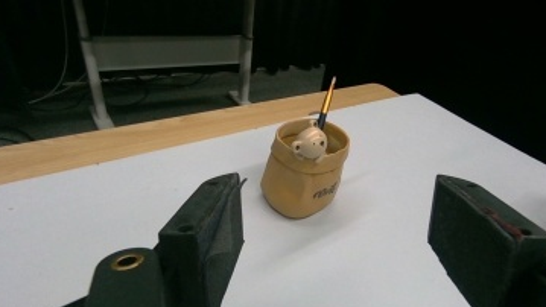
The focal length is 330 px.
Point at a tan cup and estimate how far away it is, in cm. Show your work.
Position in the image: (300, 180)
Edges: (268, 158), (339, 178)
Size in the image = √((339 − 268)² + (178 − 158)²) = 74 px
Actual size ≈ 7.5 cm
Distance from the camera = focal length × actual size / size in the image = 330 × 7.5 / 74 = 33.4 cm
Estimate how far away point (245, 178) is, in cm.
37.9
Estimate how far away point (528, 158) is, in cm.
54.7
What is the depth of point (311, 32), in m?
2.366
